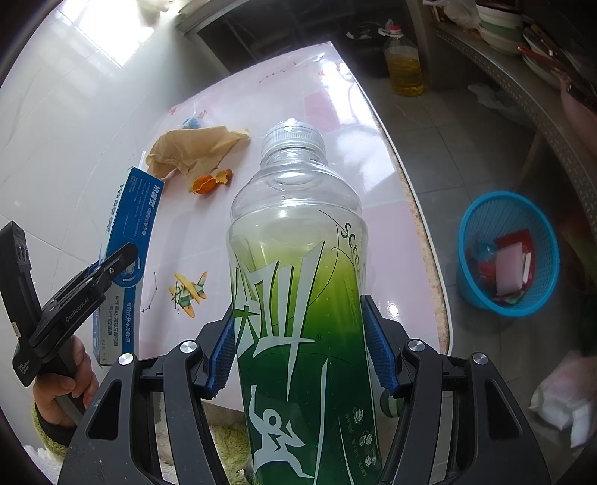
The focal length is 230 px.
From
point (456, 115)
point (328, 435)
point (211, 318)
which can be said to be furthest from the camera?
point (456, 115)

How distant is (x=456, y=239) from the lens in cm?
55.3

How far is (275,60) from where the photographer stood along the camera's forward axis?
398mm

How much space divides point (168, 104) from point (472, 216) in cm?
102.0

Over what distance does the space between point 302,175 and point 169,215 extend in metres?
0.297

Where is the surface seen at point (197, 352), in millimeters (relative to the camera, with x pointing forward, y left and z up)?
(70, 39, -39)

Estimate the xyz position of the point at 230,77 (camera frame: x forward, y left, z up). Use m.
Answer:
(0.473, 0.203, 0.471)

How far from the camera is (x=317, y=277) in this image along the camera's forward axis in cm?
8.8

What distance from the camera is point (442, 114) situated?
706mm

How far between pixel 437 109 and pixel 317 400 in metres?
1.091

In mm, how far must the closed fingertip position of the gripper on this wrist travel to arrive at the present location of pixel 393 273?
69

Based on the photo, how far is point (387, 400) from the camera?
111mm

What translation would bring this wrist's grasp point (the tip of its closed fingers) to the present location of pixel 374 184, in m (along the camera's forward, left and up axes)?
(0.055, -0.060, 0.091)

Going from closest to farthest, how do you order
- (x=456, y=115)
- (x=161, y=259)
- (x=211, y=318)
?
(x=211, y=318), (x=161, y=259), (x=456, y=115)

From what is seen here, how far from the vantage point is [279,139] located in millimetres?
124

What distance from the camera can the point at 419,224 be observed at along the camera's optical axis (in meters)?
0.155

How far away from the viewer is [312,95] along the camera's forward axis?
275 mm

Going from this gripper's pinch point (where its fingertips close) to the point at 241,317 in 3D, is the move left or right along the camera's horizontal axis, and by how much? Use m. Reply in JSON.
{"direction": "left", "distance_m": 0.027}

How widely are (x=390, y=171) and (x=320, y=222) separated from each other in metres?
0.124

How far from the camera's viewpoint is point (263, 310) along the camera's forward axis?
84 mm

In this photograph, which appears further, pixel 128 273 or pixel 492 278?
pixel 492 278

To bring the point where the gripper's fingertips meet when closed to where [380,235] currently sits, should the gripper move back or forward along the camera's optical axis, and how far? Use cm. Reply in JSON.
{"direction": "forward", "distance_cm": 3.7}

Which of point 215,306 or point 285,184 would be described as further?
point 215,306

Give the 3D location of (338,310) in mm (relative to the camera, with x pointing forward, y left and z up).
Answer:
(86, -14, -25)

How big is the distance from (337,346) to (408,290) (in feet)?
0.283

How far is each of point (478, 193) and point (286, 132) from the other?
2.398ft

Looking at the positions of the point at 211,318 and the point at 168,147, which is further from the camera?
the point at 168,147
